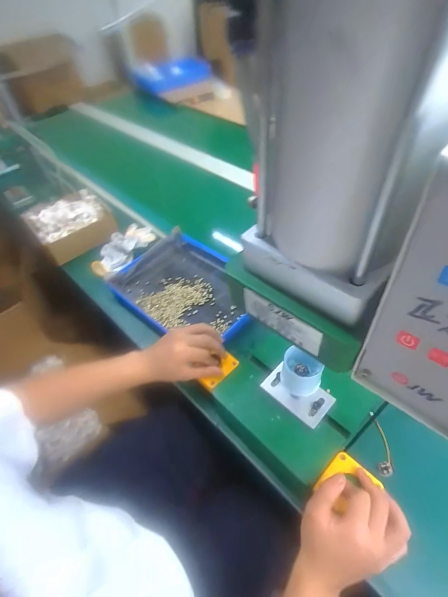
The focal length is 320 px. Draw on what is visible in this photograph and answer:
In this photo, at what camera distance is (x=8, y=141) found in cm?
93.1

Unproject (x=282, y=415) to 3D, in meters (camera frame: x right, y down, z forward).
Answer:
(0.087, 0.174, 0.476)

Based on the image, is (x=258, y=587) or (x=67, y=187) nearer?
(x=258, y=587)

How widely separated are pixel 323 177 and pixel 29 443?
52.4cm

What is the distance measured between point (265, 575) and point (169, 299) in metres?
0.535

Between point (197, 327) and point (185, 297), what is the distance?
0.197 m

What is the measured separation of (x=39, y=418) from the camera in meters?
0.505

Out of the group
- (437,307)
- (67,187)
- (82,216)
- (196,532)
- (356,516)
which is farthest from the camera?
(67,187)

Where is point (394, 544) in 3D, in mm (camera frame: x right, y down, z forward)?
(195, 281, 367)

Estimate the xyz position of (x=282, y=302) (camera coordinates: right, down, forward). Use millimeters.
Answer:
(47, 3, 256)

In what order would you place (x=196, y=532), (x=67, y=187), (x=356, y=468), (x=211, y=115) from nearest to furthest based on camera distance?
(x=356, y=468)
(x=196, y=532)
(x=67, y=187)
(x=211, y=115)

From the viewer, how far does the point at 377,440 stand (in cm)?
49.1

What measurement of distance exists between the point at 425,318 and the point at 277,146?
0.141 meters

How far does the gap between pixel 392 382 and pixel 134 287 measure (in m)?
0.634

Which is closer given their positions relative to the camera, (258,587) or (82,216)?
(258,587)

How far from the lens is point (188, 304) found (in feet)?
2.335

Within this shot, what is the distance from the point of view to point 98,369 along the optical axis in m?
0.532

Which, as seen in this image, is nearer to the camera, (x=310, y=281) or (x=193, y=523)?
(x=310, y=281)

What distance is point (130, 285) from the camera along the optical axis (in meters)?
0.779

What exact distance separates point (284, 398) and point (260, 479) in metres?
0.254

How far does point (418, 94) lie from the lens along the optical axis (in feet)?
0.459

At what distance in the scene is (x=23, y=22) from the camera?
77.4 centimetres

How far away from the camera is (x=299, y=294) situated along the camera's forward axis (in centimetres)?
24.5
